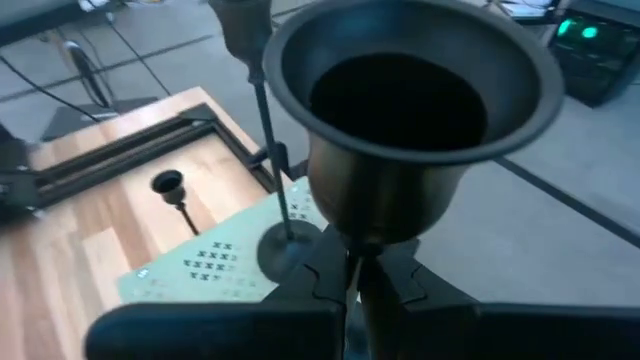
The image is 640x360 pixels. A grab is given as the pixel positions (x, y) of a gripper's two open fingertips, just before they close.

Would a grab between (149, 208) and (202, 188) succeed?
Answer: Yes

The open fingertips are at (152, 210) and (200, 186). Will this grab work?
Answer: Yes

